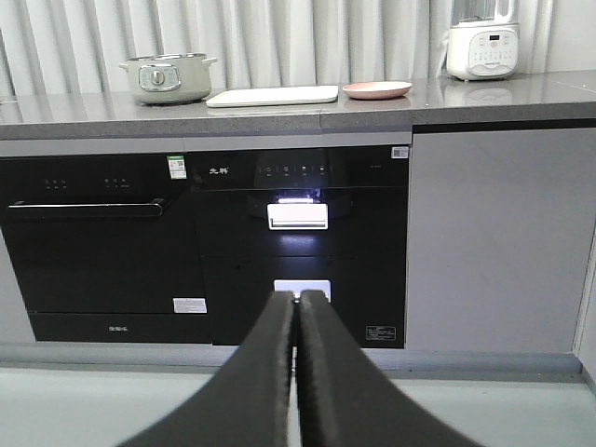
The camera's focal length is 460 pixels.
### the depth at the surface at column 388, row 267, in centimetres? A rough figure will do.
Looks like 130 centimetres.

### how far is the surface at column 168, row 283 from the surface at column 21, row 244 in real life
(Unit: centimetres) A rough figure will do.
Roughly 44 centimetres.

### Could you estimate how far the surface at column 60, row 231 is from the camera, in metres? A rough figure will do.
Maybe 1.35 metres.

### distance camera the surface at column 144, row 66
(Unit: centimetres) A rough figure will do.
That's 134 centimetres.

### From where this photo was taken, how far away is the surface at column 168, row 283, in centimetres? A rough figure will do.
139 centimetres from the camera.

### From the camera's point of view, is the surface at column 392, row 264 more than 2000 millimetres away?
nope

